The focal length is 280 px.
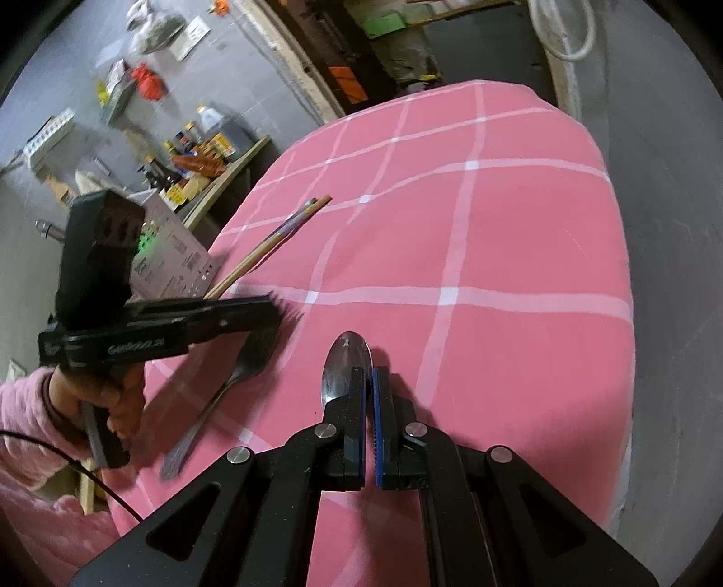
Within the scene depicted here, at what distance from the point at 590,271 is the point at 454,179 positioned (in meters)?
0.109

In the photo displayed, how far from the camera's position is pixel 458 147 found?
0.195 metres

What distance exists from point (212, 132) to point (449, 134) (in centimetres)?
86.4

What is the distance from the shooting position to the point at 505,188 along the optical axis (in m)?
0.142

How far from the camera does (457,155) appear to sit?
0.189 m

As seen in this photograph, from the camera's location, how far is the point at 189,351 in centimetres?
22.8

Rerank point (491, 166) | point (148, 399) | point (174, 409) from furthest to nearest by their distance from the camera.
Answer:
point (148, 399)
point (174, 409)
point (491, 166)

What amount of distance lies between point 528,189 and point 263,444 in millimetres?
217

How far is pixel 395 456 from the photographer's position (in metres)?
0.071

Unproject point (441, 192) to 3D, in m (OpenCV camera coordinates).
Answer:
(0.052, -0.074, 0.169)

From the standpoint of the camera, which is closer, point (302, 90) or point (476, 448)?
point (476, 448)

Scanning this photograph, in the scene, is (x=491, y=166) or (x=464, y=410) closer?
(x=464, y=410)

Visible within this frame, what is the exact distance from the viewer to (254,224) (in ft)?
1.110

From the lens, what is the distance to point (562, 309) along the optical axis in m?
0.097

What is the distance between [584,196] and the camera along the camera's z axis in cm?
11.3

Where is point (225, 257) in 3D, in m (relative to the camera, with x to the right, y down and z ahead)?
(-0.182, -0.063, 0.333)

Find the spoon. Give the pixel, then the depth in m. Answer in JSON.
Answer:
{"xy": [345, 365], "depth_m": 0.122}

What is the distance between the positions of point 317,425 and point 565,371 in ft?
0.308
